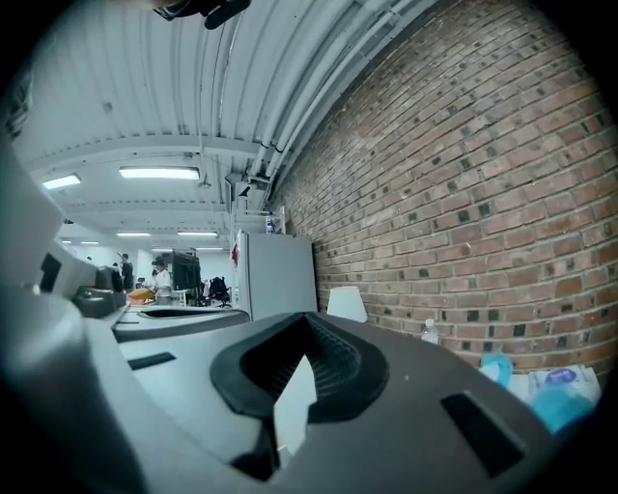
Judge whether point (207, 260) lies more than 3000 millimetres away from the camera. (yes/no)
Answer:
Yes.
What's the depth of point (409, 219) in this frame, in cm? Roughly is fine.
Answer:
55 centimetres.
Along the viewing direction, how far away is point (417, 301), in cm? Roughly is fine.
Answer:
50 centimetres.
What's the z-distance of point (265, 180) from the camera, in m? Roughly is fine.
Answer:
1.91 metres.
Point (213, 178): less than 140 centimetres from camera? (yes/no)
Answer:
No.
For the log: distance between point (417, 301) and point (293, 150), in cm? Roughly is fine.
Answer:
198 centimetres.
